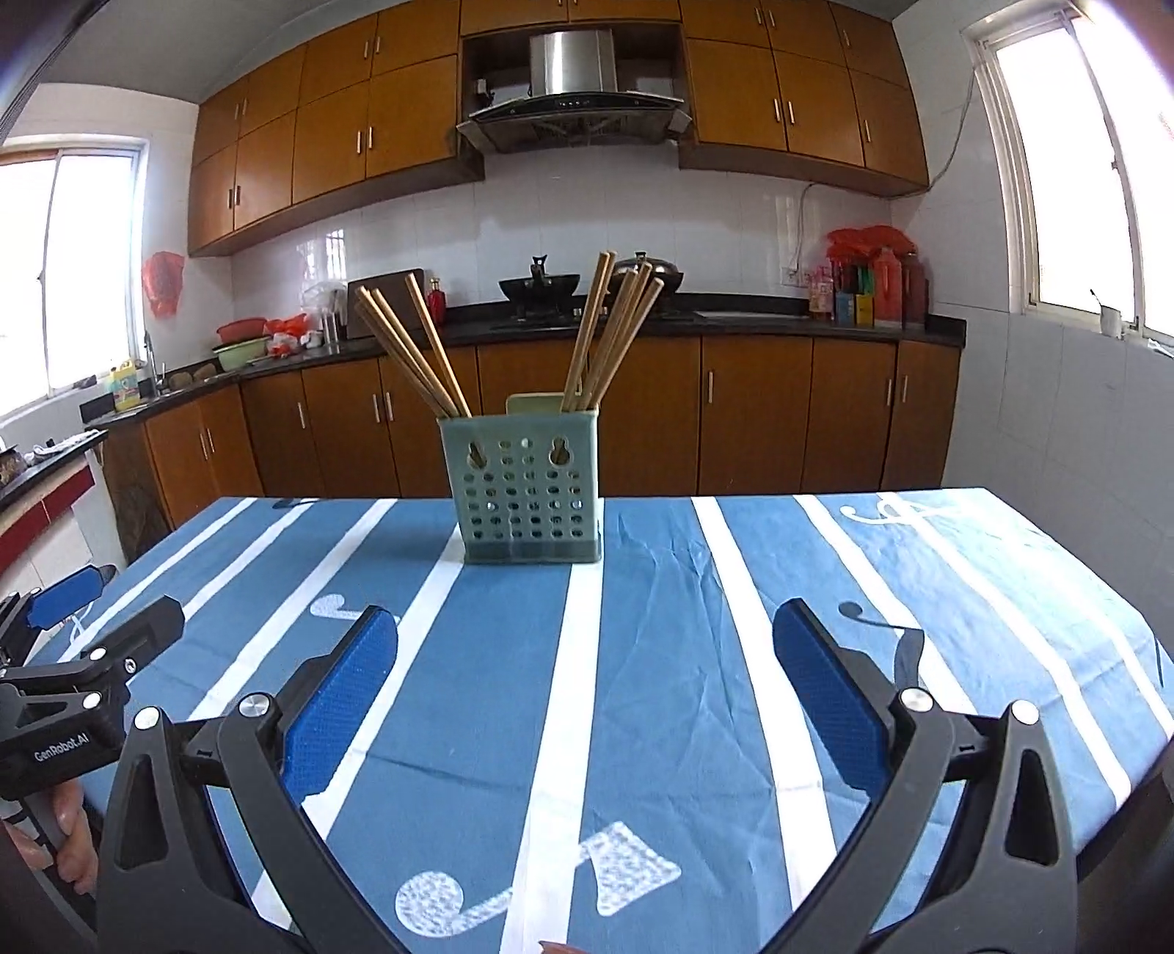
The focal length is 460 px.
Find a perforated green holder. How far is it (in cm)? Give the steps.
Location: (527, 505)
Edge pixels: (517, 395), (523, 562)
Size in pixels = √((523 - 517)² + (562 - 395)²) = 167 px
Real size ≈ 15.8 cm
Depth = focal length × real size / size in pixels = 460 × 15.8 / 167 = 43.5 cm
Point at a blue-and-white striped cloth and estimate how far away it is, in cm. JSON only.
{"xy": [585, 756], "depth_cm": 22.7}
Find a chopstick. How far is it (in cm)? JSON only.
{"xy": [605, 263], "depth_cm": 29.0}
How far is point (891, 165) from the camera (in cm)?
128.3
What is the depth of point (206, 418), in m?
1.38
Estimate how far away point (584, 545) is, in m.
0.42
